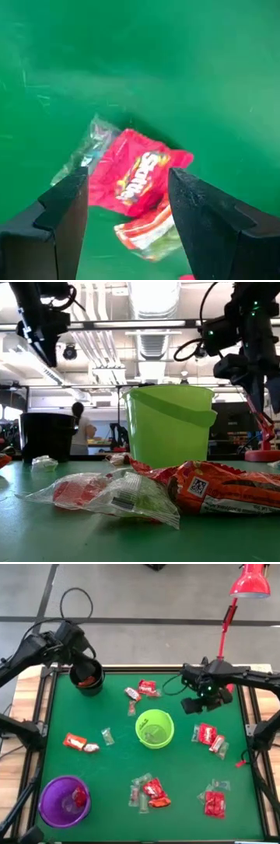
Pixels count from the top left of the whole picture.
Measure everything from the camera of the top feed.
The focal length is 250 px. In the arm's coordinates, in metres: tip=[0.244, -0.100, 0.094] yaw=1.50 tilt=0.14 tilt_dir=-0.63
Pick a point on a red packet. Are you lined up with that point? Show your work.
Red packet: at (134, 178)
Where the gripper would land: (133, 103)
Error right in the picture ≈ 0.003 m
Error up in the picture ≈ -0.062 m
Picture right, in the arm's axes = (cos(yaw), sin(yaw)) = (cos(1.50), sin(1.50)) = (0.071, 0.997)
Picture up, in the arm's axes = (-sin(yaw), cos(yaw)) = (-0.997, 0.071)
Move = error right × picture right + error up × picture up = 0.003 × (0.071, 0.997) + (-0.062) × (-0.997, 0.071) = (0.062, -0.001) m
Goal = tip + move = (0.244, -0.100) + (0.062, -0.001) = (0.306, -0.101) m
Distance to move = √(0.062² + (-0.001)²) = 0.062 m
Lined up (within 0.02 m)? 0.062 ≥ 0.02, so no
